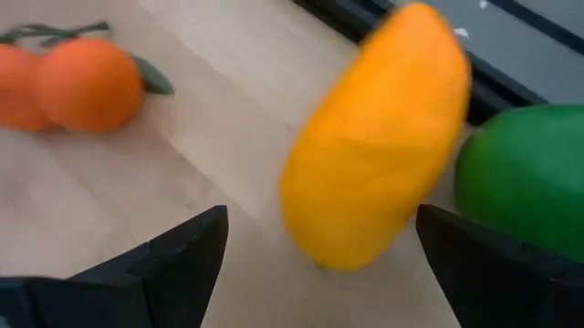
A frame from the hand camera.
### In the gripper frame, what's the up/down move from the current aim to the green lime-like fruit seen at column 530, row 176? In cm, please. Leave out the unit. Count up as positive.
1.9

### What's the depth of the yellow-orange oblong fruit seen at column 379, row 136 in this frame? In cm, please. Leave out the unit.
10.0

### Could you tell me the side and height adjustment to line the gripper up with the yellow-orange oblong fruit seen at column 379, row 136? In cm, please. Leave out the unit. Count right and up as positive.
1.9, 3.0

